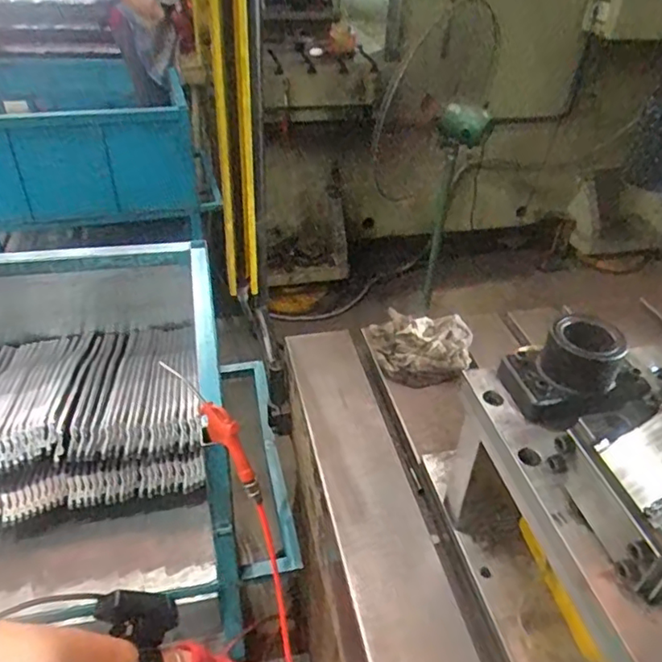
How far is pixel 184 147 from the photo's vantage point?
8.156ft

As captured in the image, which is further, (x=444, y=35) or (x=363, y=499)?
(x=444, y=35)

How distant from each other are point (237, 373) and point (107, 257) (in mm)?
486

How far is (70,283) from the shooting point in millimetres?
1320

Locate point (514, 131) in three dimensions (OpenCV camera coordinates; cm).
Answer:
(85.9, -93.4, 270.4)

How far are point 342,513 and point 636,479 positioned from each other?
0.388 meters

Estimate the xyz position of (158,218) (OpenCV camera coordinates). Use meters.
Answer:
(-0.747, -0.486, 2.495)

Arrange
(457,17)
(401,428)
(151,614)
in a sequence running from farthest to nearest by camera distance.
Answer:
1. (457,17)
2. (401,428)
3. (151,614)

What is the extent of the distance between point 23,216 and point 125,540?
1.530m

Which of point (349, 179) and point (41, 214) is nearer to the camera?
point (41, 214)

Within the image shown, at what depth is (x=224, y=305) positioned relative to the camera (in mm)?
2490

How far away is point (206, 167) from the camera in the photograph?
8.893 ft

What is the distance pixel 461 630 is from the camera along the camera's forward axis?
0.637m

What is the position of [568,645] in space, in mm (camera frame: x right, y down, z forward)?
(238, 315, 578)

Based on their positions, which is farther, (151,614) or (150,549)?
(150,549)

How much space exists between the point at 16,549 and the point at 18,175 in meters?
1.429

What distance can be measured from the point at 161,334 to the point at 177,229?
4.003 ft

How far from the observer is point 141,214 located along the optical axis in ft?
7.891

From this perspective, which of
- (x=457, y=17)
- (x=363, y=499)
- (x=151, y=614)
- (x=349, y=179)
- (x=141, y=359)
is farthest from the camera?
(x=349, y=179)

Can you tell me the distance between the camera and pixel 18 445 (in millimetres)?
1066

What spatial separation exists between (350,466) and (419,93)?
5.589 feet

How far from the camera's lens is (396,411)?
896mm

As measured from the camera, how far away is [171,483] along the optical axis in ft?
3.928
